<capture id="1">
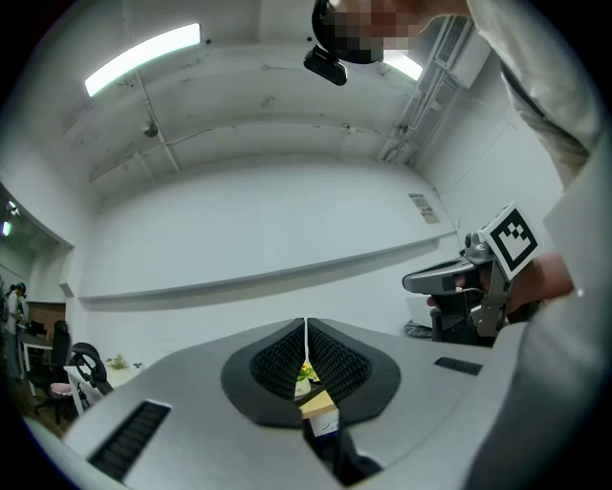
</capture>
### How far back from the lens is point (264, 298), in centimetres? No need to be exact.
113 cm

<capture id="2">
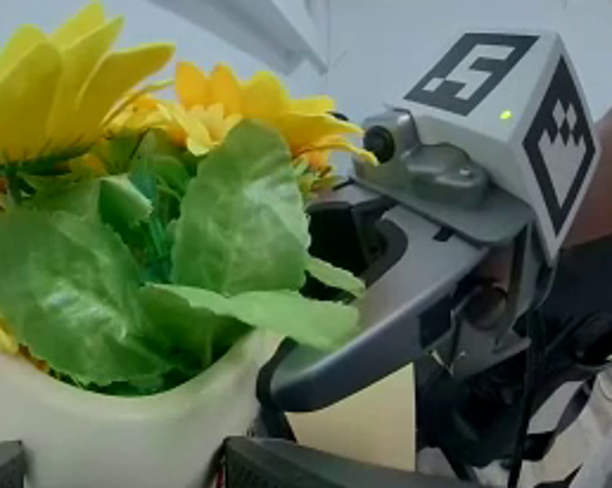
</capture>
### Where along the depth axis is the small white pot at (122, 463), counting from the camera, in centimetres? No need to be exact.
7 cm

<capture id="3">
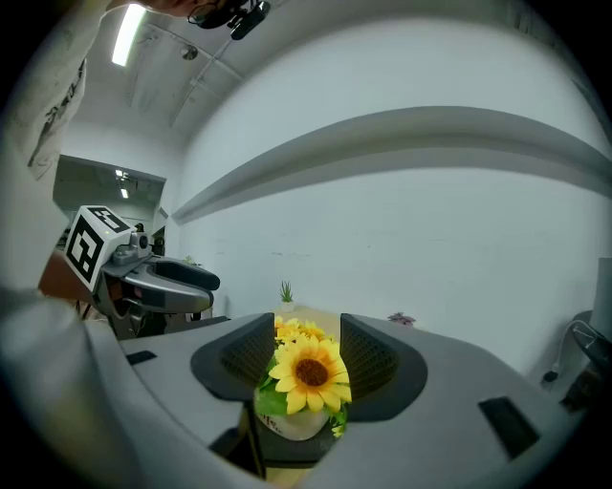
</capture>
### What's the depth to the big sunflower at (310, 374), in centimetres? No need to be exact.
12 cm

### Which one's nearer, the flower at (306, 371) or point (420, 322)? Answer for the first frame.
the flower at (306, 371)

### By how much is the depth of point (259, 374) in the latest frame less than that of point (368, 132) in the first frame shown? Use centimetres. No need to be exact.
159 cm

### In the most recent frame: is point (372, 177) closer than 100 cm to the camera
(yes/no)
yes

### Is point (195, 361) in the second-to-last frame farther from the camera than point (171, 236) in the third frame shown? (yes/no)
no

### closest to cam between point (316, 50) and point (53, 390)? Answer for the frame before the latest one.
point (53, 390)

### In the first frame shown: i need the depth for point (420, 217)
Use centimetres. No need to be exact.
169 cm

